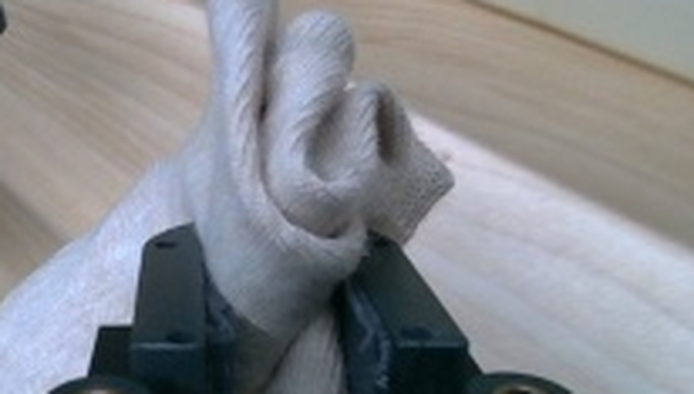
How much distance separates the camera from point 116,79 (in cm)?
24.8

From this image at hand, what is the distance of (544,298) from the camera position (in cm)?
18.8

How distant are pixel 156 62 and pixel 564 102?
0.425 ft

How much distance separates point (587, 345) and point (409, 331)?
0.12 meters

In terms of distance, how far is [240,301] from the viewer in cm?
8.4

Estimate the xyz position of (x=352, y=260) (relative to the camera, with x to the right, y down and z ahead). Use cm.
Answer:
(0.0, 0.7, 8.5)

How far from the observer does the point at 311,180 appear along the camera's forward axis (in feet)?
0.27

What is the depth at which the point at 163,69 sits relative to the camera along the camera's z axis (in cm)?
24.7

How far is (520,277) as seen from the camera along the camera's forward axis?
0.19 metres

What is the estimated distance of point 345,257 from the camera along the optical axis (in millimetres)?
84

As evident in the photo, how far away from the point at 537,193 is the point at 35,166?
0.16 meters

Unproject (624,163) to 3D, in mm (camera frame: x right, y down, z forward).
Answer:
(68, -8, 202)

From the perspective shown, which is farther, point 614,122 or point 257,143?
point 614,122

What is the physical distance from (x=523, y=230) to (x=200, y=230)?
123 mm

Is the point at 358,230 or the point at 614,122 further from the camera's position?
the point at 614,122

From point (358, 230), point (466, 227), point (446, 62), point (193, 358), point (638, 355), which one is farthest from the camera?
point (446, 62)

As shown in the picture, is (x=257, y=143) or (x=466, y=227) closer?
(x=257, y=143)

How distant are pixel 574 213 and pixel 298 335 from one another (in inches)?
4.96

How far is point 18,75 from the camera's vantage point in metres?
0.26

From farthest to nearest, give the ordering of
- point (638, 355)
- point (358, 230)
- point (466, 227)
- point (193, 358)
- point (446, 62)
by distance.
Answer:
point (446, 62) > point (466, 227) > point (638, 355) > point (358, 230) > point (193, 358)

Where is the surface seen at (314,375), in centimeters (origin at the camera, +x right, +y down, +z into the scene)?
(-0.4, 2.1, 8.7)

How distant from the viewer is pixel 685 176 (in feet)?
0.65

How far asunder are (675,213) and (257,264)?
142mm
